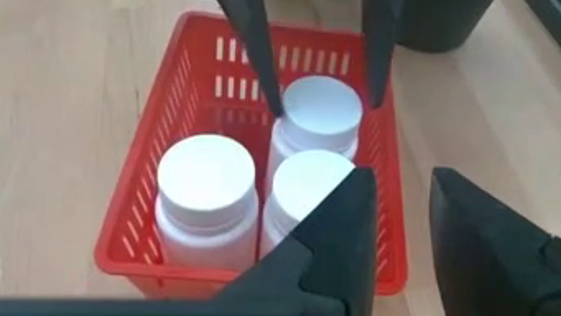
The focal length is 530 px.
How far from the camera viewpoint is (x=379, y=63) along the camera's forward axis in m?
0.23

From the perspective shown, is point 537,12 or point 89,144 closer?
point 89,144

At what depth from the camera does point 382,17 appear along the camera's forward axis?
0.725 ft

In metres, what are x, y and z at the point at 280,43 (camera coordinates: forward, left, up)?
(0.297, 0.000, 0.064)

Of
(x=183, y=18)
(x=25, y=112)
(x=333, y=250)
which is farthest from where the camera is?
(x=25, y=112)

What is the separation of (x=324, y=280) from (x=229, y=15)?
0.17 m

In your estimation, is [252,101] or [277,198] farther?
[252,101]

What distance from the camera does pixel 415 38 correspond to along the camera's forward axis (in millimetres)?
367

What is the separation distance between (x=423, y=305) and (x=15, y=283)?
182 millimetres

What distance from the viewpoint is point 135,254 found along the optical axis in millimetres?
214

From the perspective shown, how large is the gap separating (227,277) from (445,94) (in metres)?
0.22

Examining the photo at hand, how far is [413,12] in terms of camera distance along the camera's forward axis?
35.0cm

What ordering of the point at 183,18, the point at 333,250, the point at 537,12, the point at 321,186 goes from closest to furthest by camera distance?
1. the point at 333,250
2. the point at 321,186
3. the point at 183,18
4. the point at 537,12

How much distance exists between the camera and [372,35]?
0.22 metres

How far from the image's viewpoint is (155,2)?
38.7 centimetres

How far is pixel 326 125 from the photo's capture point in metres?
0.22

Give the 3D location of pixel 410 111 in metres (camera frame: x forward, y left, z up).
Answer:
(0.337, -0.084, 0.030)

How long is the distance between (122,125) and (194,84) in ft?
0.15

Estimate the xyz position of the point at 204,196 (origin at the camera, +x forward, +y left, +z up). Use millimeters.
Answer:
(197, 26, -13)

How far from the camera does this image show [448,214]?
0.10 m

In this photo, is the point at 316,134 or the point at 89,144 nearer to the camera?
the point at 316,134

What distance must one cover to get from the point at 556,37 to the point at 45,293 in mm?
384
